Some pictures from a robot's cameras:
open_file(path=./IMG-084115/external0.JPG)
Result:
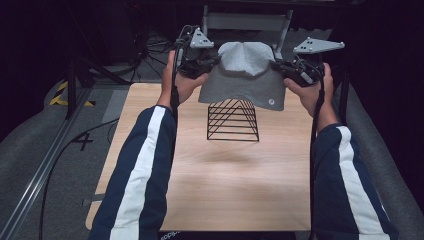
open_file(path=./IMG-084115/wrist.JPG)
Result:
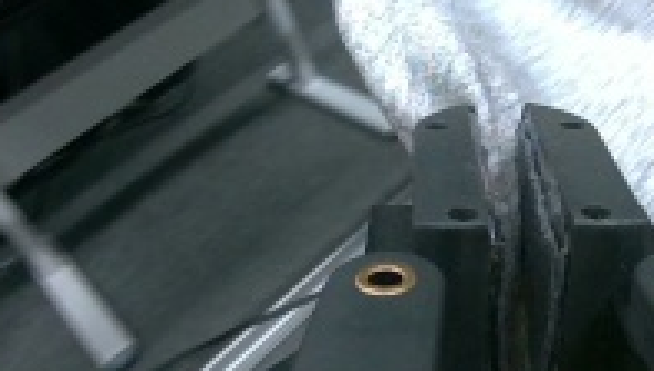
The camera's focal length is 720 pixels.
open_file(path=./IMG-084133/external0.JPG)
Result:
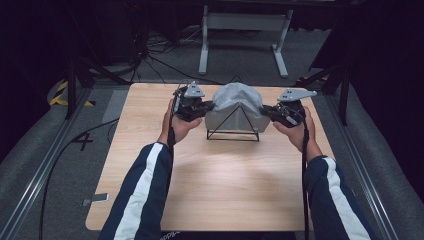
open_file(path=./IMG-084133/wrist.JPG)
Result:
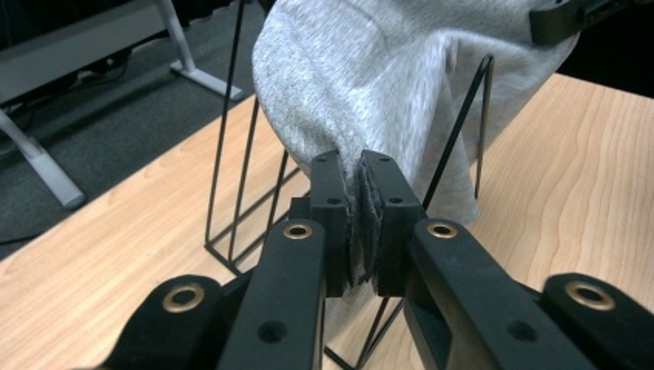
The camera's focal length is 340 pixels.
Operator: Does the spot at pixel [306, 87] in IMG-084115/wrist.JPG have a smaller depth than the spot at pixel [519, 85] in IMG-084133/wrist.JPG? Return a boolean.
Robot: False
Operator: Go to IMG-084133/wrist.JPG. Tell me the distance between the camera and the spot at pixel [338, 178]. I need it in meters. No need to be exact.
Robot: 0.1 m
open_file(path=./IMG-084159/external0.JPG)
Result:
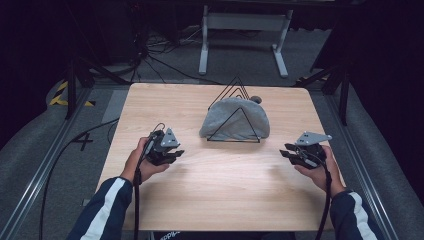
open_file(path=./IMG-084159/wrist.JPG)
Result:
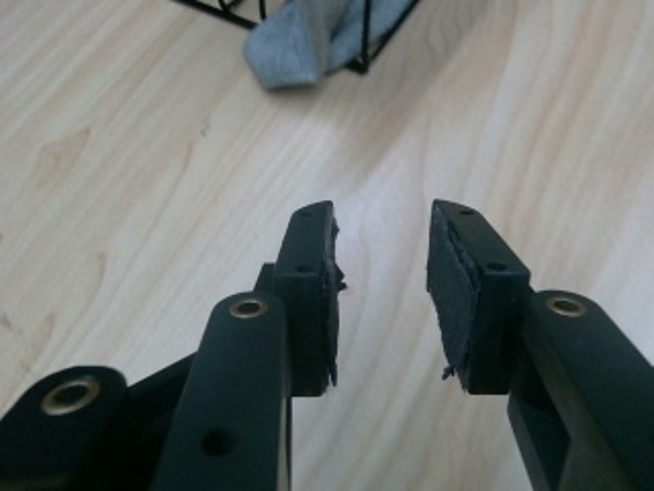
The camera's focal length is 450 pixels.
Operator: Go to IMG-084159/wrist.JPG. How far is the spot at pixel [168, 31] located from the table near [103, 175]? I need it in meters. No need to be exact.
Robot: 0.1 m
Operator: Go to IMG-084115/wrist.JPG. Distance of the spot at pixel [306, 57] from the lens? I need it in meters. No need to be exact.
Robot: 2.1 m
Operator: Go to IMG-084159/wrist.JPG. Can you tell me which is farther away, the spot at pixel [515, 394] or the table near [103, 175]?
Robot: The table near [103, 175]
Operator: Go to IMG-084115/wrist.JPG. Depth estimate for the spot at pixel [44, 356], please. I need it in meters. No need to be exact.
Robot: 1.6 m
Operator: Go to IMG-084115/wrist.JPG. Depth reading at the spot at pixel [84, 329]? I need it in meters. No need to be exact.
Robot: 1.5 m
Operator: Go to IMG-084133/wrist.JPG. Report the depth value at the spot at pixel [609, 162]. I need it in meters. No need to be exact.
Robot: 0.3 m
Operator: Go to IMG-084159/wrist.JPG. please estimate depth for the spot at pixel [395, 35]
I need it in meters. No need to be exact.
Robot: 0.2 m
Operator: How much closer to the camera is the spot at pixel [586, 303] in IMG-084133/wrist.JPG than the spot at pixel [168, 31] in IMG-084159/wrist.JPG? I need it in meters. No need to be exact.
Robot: 0.2 m
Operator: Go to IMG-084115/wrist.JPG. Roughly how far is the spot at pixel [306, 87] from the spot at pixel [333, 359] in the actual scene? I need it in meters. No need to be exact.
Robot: 1.9 m
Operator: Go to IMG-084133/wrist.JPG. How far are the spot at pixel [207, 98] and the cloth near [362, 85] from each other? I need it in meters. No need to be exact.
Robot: 1.6 m
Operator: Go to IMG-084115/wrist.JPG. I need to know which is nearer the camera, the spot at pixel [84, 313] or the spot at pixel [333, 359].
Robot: The spot at pixel [333, 359]
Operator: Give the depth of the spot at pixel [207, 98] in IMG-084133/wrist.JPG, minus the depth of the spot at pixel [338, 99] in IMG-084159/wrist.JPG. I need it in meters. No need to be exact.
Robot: 1.4 m
